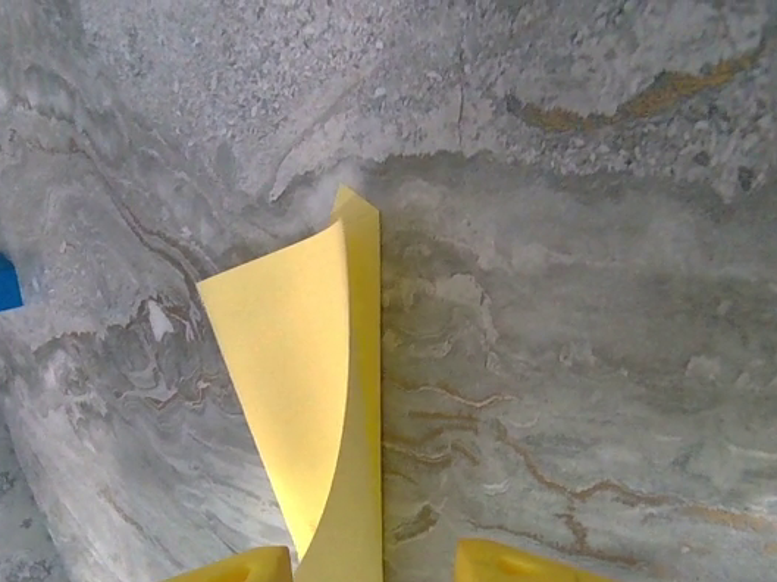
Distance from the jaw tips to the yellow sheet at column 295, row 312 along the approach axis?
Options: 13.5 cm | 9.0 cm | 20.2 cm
9.0 cm

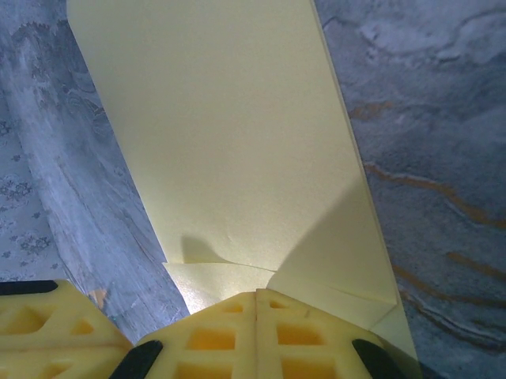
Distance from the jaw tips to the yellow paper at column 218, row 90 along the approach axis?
1.0 cm

